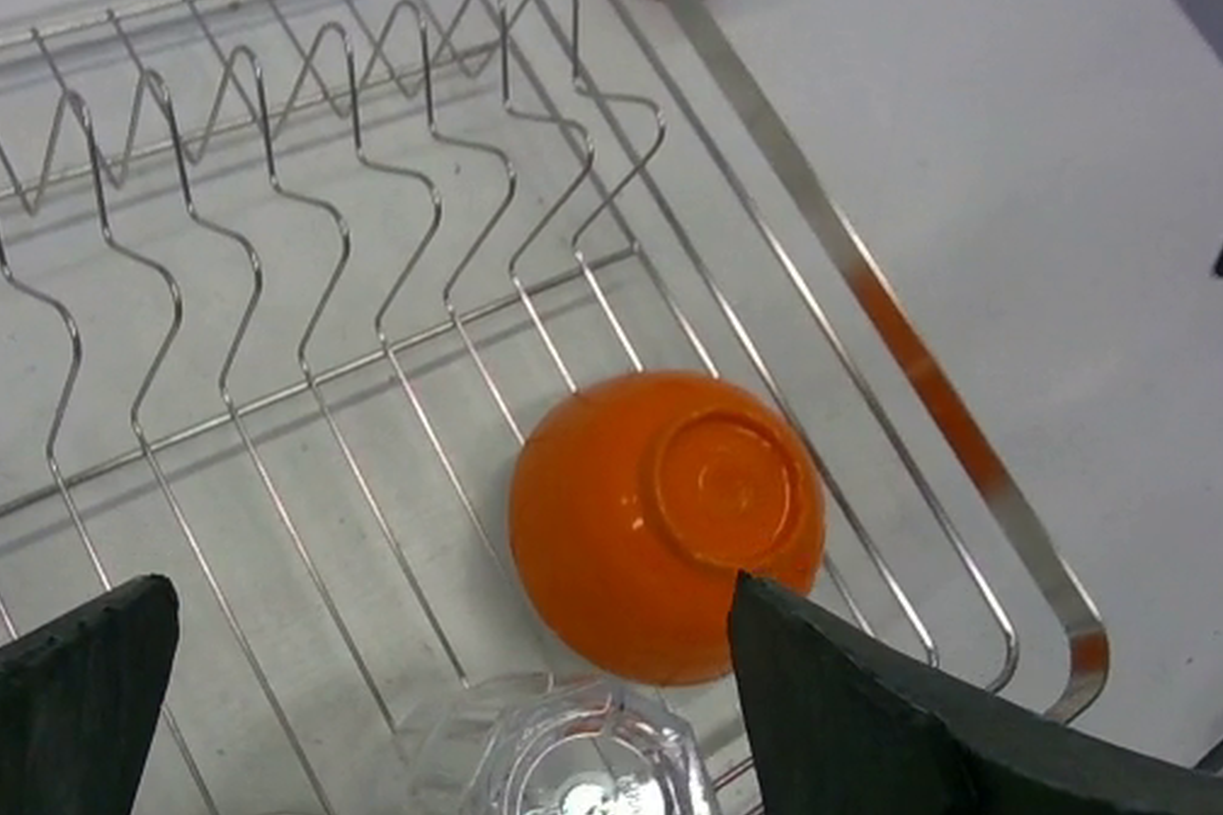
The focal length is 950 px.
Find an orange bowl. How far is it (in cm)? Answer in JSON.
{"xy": [661, 481], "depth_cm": 29.8}
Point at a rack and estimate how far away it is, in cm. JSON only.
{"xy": [207, 282], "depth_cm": 36.3}
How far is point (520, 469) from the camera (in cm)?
33.7
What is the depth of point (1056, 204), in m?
0.49
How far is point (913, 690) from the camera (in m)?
0.10
